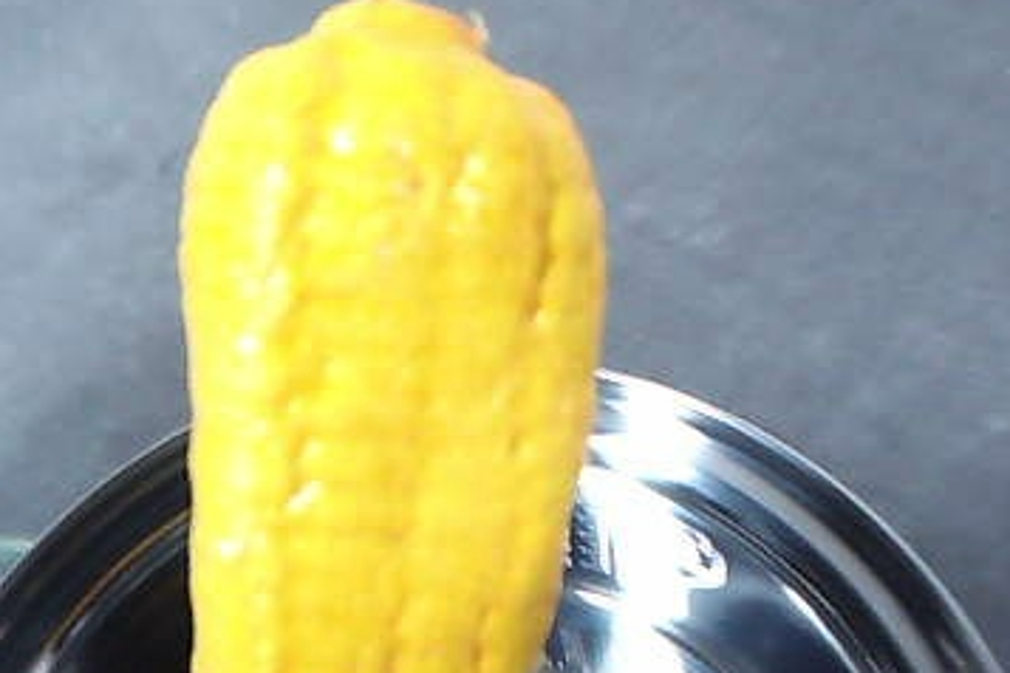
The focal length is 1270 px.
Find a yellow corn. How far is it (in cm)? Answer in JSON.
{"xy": [391, 227], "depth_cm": 10.4}
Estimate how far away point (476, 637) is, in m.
0.116
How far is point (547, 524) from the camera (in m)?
0.116
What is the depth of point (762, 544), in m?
0.281
